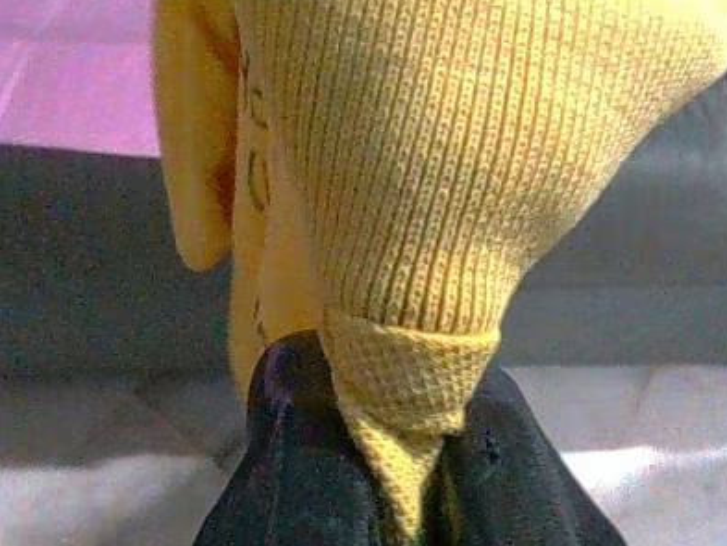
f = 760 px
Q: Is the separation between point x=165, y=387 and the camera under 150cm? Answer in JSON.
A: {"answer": true}
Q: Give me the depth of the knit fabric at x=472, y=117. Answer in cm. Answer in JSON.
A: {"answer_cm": 6.1}
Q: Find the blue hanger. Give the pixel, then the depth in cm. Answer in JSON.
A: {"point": null, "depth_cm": null}
